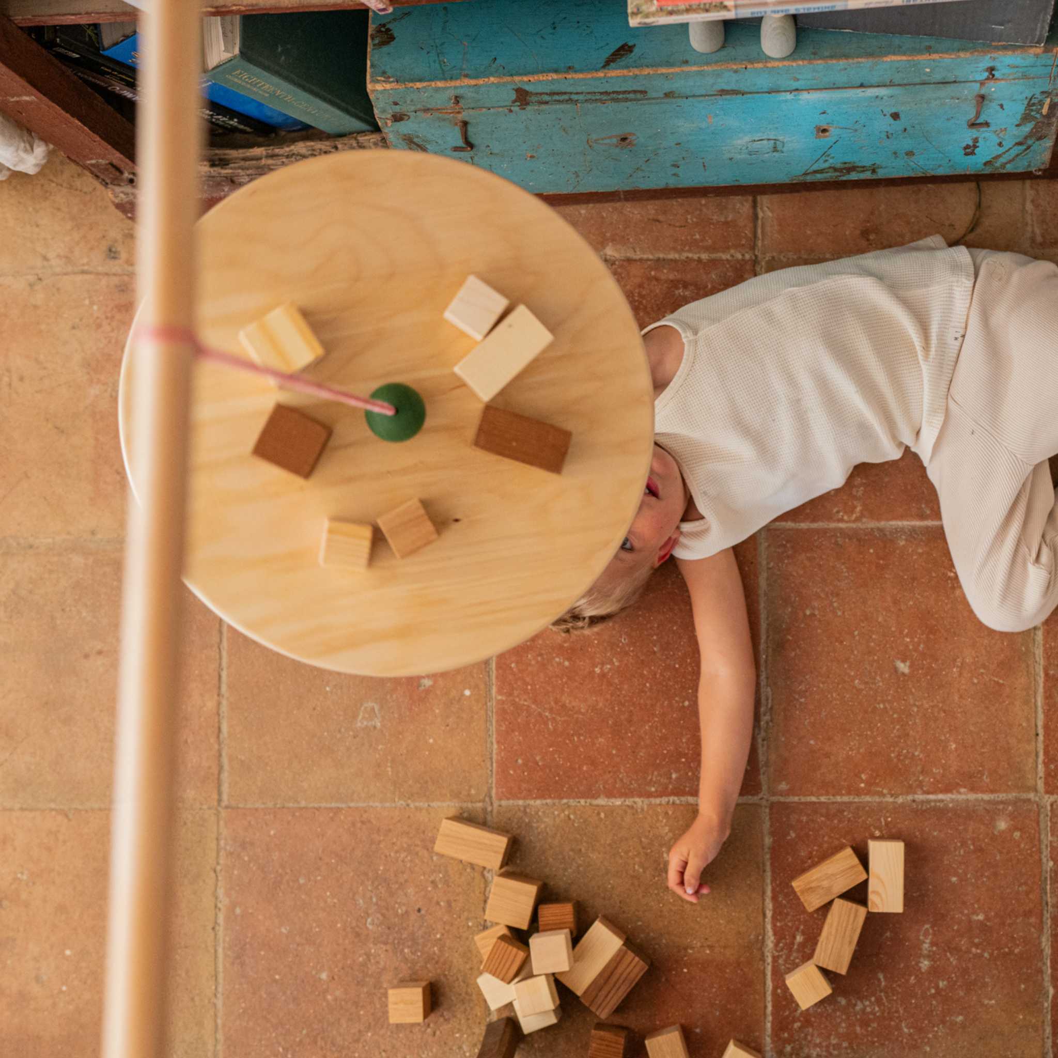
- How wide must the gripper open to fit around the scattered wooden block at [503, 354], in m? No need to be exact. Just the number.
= 0.04
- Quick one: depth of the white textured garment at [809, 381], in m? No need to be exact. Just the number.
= 1.37
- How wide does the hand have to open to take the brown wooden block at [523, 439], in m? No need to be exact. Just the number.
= 0.03
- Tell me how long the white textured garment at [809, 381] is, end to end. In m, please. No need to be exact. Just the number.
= 0.42
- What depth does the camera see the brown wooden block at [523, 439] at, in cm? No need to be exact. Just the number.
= 103
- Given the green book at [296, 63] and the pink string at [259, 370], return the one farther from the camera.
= green book
